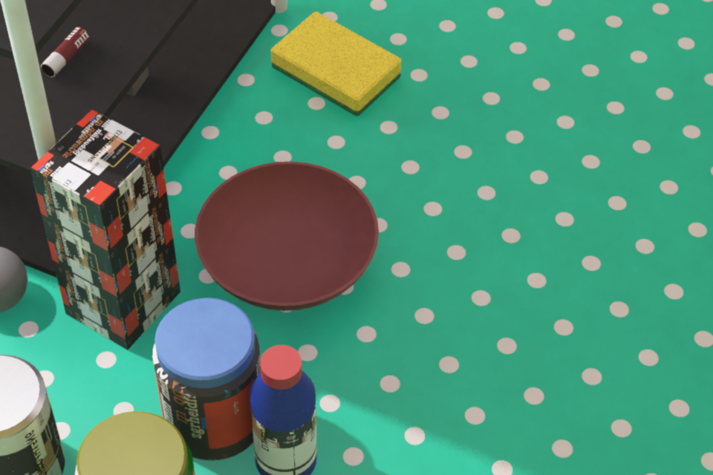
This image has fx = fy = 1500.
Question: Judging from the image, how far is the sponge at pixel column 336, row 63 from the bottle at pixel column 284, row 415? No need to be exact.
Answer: 0.4 m

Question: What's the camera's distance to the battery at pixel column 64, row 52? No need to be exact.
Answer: 1.3 m

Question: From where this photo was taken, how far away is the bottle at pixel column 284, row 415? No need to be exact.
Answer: 1.1 m

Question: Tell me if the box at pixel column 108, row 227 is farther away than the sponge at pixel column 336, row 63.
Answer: no

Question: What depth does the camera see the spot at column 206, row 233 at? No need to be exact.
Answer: 1.3 m

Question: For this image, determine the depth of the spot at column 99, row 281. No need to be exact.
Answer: 1.2 m

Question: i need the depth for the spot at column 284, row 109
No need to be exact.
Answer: 1.4 m

